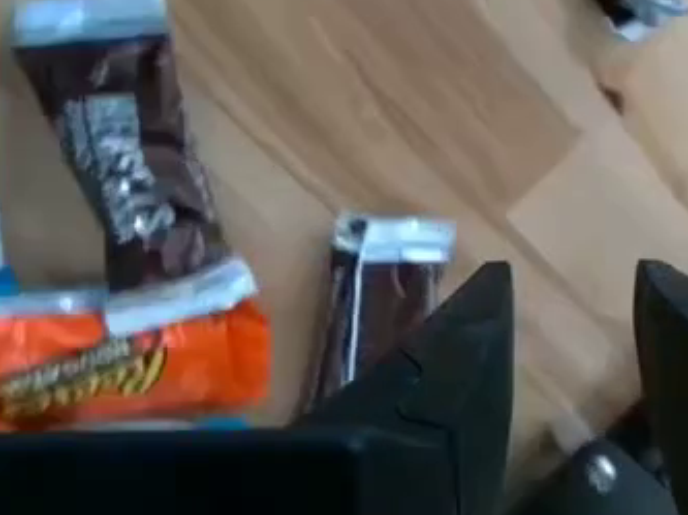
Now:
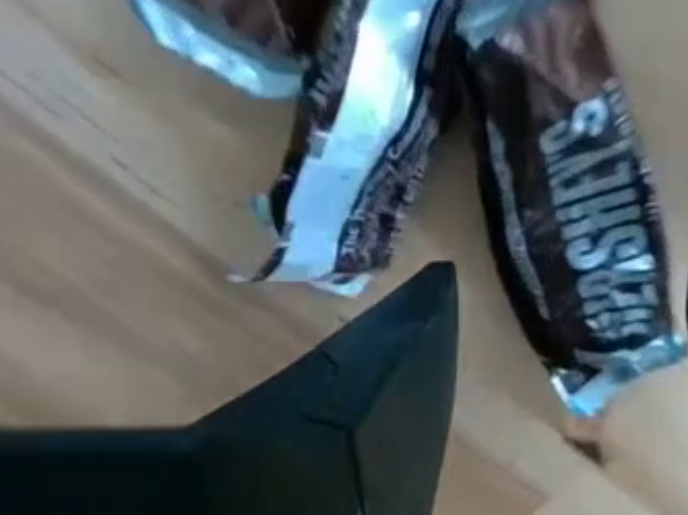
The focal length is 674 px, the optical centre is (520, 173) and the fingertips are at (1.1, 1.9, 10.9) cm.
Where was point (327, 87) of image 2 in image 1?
out of view
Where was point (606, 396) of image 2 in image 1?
[639, 34]
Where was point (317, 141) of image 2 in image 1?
out of view
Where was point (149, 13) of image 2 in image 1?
out of view
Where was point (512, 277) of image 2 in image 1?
out of view
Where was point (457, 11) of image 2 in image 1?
out of view
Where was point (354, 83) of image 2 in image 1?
out of view
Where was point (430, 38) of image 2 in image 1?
out of view
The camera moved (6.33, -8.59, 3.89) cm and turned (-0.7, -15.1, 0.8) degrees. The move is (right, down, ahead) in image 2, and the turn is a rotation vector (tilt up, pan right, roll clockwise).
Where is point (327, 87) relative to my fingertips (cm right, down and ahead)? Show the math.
Match in image 1: out of view, so can't triangulate
Depth ≈ 10.1 cm
Right of the camera = (x - centre x) × depth / focal length = (327 - 520) × 10.1 / 674 = -2.9 cm
Down from the camera = (y - centre y) × depth / focal length = (87 - 173) × 10.1 / 674 = -1.3 cm
Offset = (right, down, depth) - fingertips = (-2.9, -1.3, 10.1) - (1.1, 1.9, 10.9) = (-4.0, -3.2, -0.8) cm
If I closed now, would that point be between the fingertips? no
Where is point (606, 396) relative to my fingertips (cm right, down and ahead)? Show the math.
Match in image 1: (639, 34)
Lens distortion: small
With the camera's turn undone = (639, 34) rotated by (0.7, 15.1, -0.8) degrees = (834, 10)
Shift in y = 10 - 396 = -386 px
Pixels from centre = 10 - 173 = -163 px
Depth = (focal length × move down - pixels from centre × move ahead) / shift = (674 × (-8.59) - (-163) × 3.89) / (-386) = (-5789.66 - (-634.07)) / (-386) = -5155.59 / (-386) = 13.4 cm
Right of the camera = (x - centre x) × depth / focal length = (606 - 520) × 13.4 / 674 = 1.7 cm
Down from the camera = (y - centre y) × depth / focal length = (396 - 173) × 13.4 / 674 = 4.4 cm
Offset = (right, down, depth) - fingertips = (1.7, 4.4, 13.4) - (1.1, 1.9, 10.9) = (0.6, 2.5, 2.5) cm
If I closed now, would that point be between the fingertips? no
